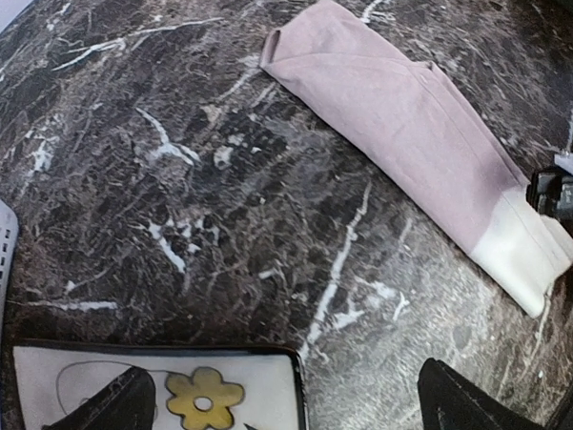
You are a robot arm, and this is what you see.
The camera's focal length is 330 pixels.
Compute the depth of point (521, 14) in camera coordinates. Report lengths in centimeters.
25.2

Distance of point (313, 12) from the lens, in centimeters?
24.1

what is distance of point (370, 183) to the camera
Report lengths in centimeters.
20.9

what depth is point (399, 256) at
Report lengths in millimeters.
198

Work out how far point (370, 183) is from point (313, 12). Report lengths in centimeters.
15.8

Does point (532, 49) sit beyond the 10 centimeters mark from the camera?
yep

